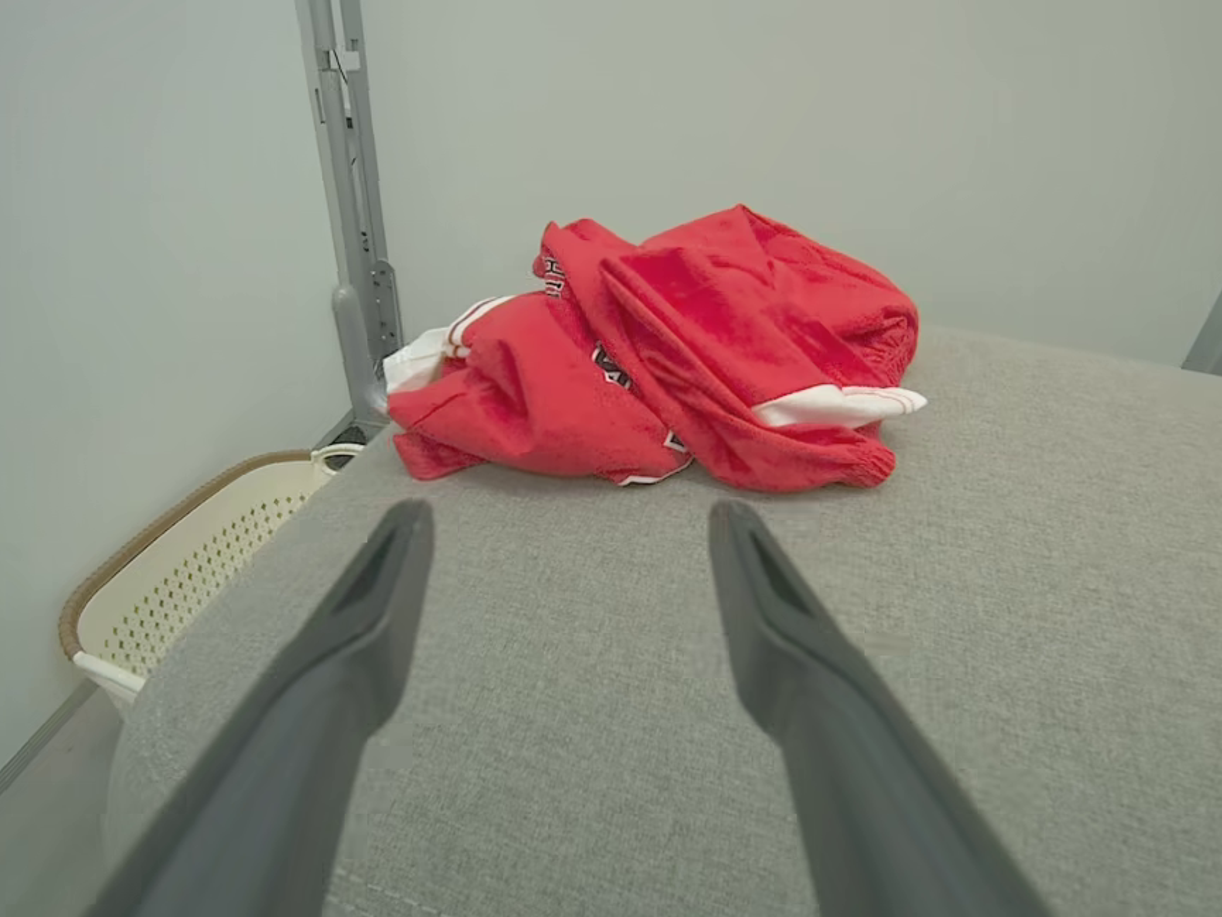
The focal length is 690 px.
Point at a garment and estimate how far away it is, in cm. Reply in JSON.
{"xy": [708, 344], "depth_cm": 31.6}
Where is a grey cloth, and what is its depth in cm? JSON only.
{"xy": [1135, 577], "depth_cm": 27.3}
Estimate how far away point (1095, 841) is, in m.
0.200
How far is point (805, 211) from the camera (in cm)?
75.9
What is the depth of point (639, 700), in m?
0.240
